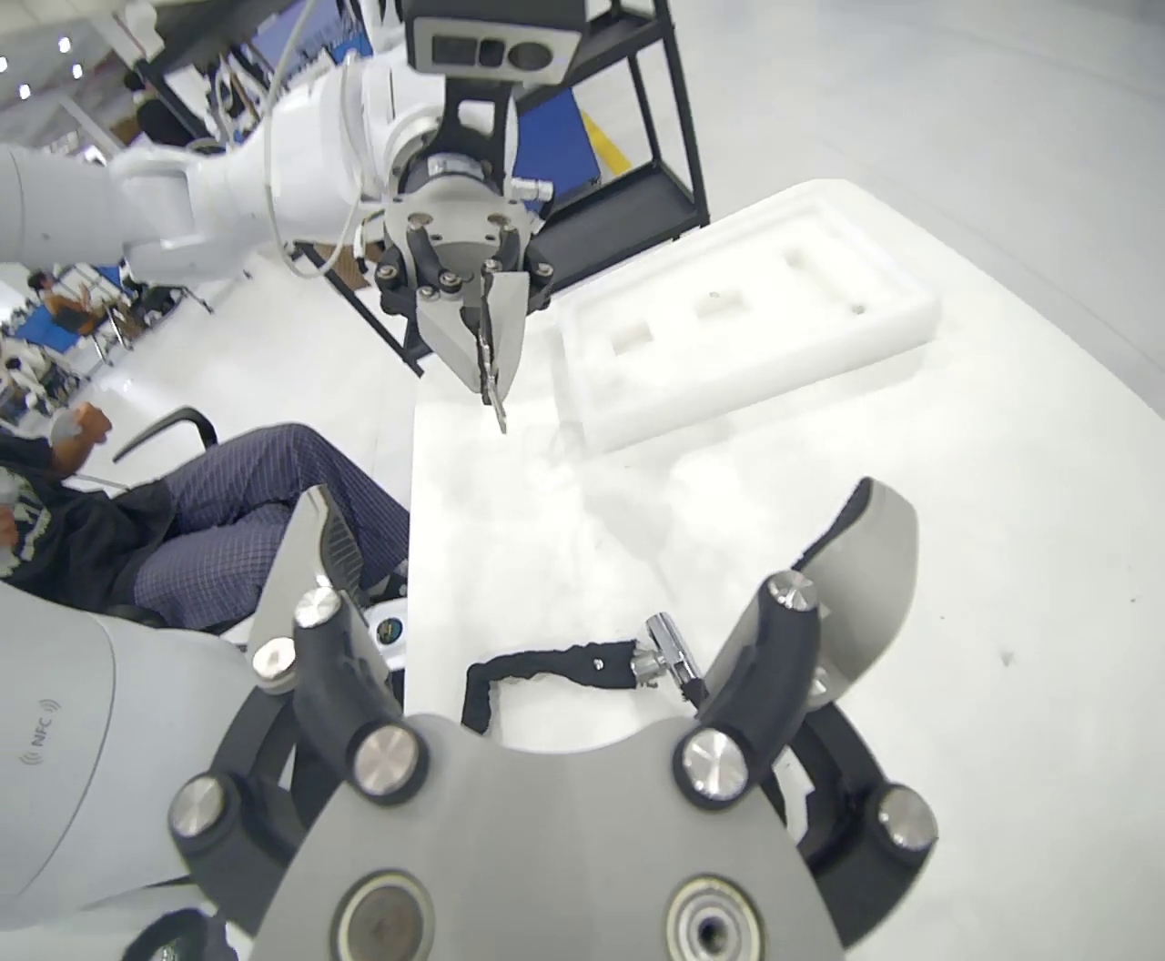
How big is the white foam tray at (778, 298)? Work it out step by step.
Physical size: about 30.2 cm
Edges: (566, 367), (890, 257)
Size in pixels = sqrt((890 - 566)^2 + (367 - 257)^2) = 342 px
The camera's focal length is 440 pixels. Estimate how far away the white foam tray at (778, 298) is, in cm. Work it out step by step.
Distance from the camera = focal length * physical size / size in pixels = 440 * 30.2 / 342 = 38.9 cm
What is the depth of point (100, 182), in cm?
31.7
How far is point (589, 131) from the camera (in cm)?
214.7
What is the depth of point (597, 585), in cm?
35.4
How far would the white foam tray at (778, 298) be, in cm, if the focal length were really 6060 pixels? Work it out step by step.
Distance from the camera = focal length * physical size / size in pixels = 6060 * 30.2 / 342 = 535.1 cm
